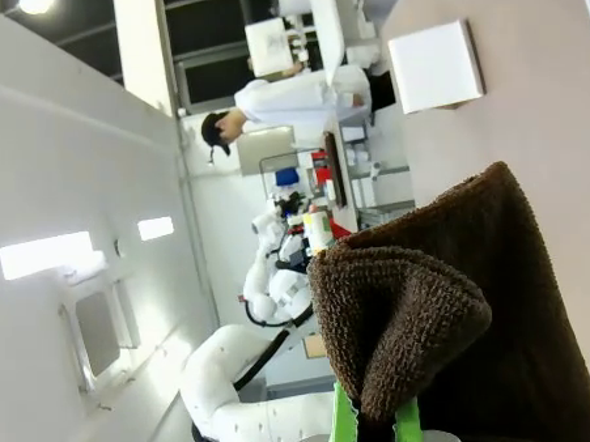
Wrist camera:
the table at pixel (523, 86) z-depth (centimetres) = 47
distance camera to the cloth at pixel (458, 335) (centimetres) = 11
less depth (the spot at pixel (206, 170) vs the spot at pixel (407, 343)) = spot at pixel (407, 343)
